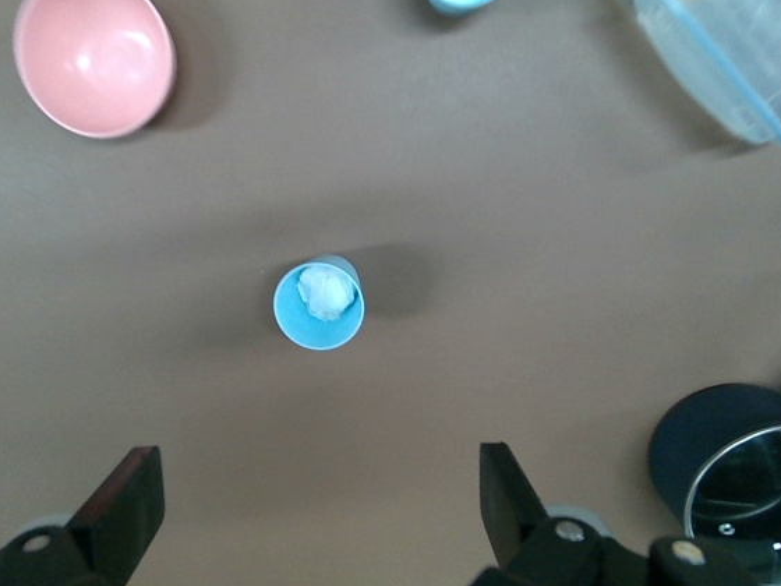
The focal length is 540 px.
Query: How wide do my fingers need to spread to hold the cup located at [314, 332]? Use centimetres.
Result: 8.3 cm
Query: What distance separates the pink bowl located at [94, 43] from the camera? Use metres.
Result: 0.486 m
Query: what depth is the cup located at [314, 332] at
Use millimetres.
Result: 503 mm
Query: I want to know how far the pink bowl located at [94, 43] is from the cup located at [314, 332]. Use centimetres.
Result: 33.1 cm
